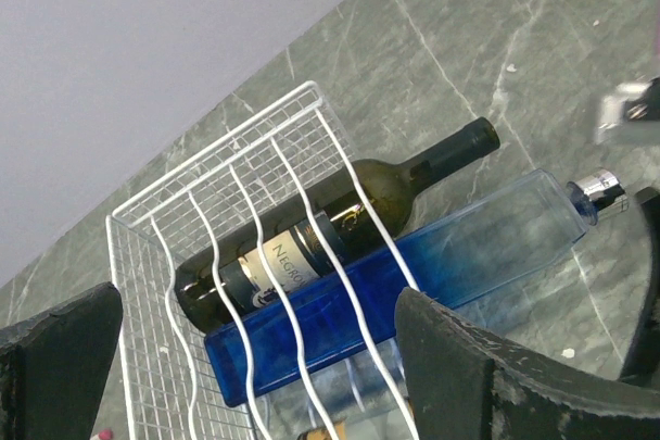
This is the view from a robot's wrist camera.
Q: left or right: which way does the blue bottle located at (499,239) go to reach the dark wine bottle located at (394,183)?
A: left
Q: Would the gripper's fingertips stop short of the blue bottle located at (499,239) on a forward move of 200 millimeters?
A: no
